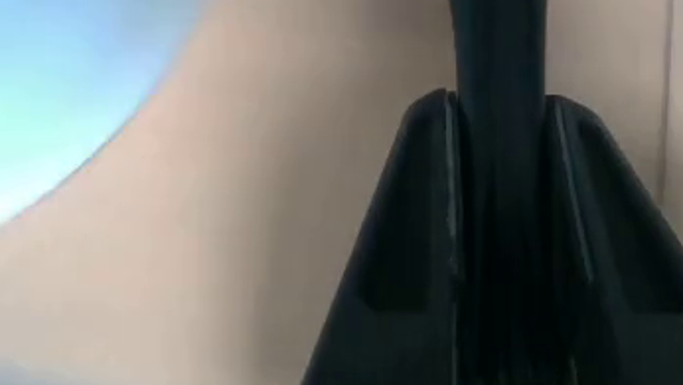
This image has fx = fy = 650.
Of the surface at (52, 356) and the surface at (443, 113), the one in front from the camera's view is the surface at (443, 113).
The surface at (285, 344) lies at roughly 18 cm from the camera.
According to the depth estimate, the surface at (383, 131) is 20 cm from the camera.
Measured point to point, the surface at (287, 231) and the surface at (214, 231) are 2 cm apart.
